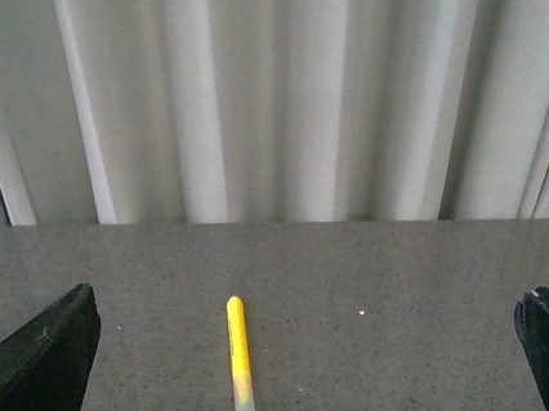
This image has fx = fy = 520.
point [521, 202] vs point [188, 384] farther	point [521, 202]
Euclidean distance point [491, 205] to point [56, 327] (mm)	676
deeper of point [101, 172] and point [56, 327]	point [101, 172]
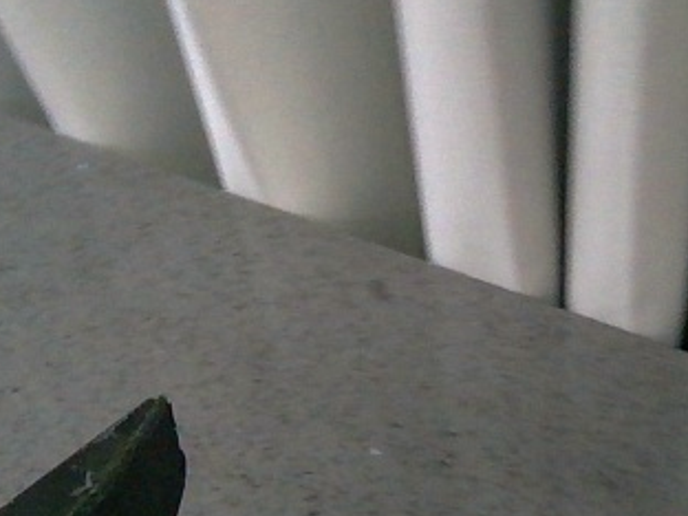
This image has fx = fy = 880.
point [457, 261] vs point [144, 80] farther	point [144, 80]
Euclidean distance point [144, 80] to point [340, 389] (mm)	218
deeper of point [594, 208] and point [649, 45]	point [594, 208]
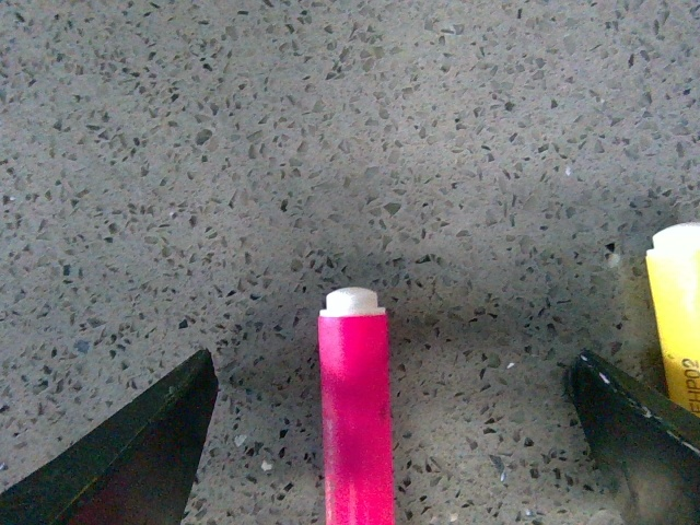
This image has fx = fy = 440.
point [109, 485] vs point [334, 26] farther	point [334, 26]
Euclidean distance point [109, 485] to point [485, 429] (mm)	78
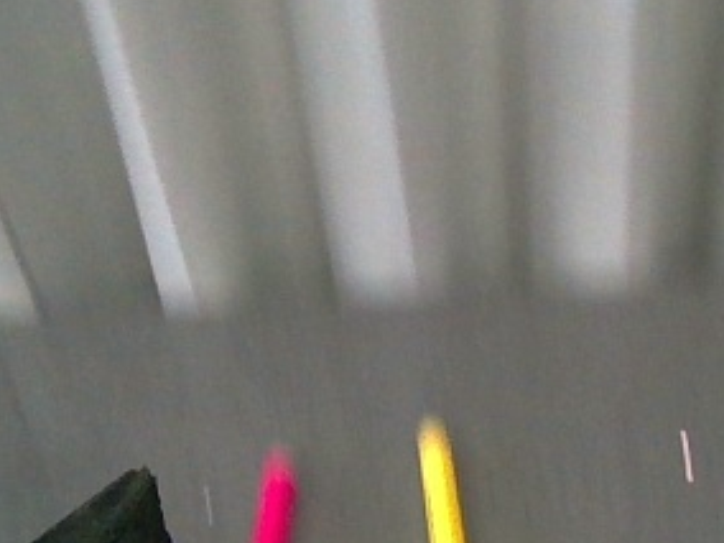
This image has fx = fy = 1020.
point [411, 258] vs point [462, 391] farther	point [411, 258]
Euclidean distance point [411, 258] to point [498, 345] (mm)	108
